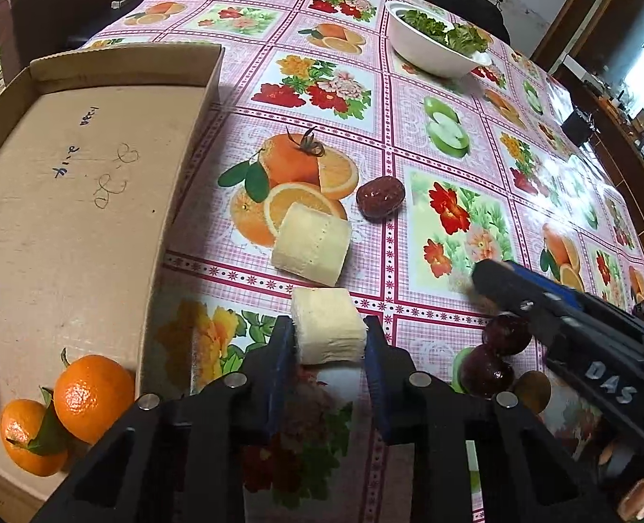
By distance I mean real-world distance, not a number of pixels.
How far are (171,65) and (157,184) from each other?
11.0cm

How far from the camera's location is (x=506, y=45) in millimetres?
381

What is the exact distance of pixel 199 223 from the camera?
143mm

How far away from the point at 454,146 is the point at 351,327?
0.203 metres

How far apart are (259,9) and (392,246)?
1.179 ft

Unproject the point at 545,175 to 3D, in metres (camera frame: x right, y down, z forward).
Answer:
(0.265, -0.100, 0.262)

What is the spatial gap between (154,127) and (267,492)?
21.6 centimetres

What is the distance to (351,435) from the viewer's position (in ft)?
0.379

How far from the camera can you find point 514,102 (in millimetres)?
343

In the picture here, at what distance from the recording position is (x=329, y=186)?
17.3 cm

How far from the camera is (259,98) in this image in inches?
7.72

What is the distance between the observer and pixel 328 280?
13.4 cm

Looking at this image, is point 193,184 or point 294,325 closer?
point 294,325

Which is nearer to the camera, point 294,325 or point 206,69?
point 294,325

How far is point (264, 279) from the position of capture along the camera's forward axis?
13.9 cm

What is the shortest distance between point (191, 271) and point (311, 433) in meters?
0.093

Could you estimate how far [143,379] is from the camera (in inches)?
2.96

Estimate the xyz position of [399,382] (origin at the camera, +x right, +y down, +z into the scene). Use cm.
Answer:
(2.3, 3.6, 8.0)

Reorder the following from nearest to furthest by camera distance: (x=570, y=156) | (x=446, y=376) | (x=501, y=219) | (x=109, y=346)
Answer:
(x=109, y=346) < (x=446, y=376) < (x=501, y=219) < (x=570, y=156)

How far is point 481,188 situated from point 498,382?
15.9 centimetres

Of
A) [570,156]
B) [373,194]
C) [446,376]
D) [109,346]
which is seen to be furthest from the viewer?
[570,156]

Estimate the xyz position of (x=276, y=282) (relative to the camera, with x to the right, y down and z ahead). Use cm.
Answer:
(-2.2, 1.0, 14.0)

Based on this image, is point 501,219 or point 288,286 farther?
point 501,219
